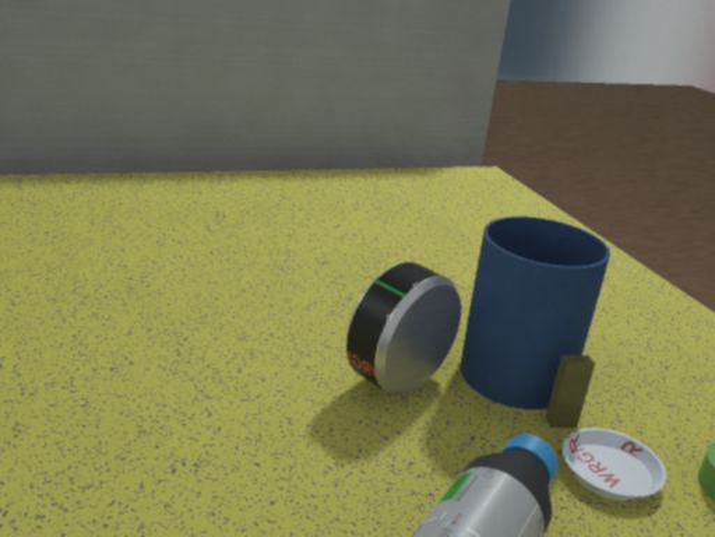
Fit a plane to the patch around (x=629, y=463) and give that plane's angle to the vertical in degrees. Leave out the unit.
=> 89
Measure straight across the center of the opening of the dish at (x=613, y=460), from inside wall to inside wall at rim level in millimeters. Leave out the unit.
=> 56
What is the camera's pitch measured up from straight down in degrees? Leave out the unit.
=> 64
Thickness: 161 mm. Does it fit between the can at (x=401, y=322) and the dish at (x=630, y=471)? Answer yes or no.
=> no
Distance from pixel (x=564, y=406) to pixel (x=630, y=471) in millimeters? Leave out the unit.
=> 54
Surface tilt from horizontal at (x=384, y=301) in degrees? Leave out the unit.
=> 43
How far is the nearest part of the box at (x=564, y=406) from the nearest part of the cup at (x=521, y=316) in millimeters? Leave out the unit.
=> 10
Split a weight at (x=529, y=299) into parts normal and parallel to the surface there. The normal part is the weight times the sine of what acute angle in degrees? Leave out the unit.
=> 0
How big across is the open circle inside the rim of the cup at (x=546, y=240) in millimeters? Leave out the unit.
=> 78
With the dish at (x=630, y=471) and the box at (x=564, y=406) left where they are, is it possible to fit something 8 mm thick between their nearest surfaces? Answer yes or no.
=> yes
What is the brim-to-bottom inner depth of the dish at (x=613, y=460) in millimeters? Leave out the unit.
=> 7
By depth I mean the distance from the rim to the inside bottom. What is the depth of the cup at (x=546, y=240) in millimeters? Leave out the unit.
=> 104
